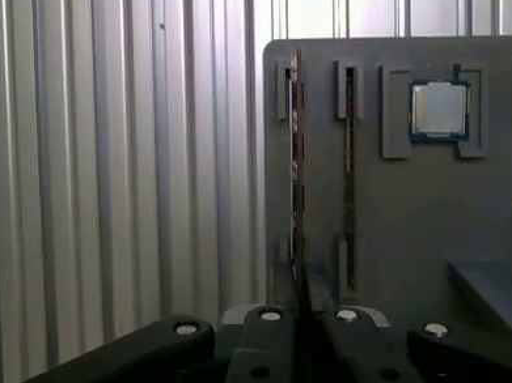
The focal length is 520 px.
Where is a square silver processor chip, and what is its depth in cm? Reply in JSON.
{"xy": [440, 102], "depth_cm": 31.2}
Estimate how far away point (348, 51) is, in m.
0.324
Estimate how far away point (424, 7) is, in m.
0.327
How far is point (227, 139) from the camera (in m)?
0.338
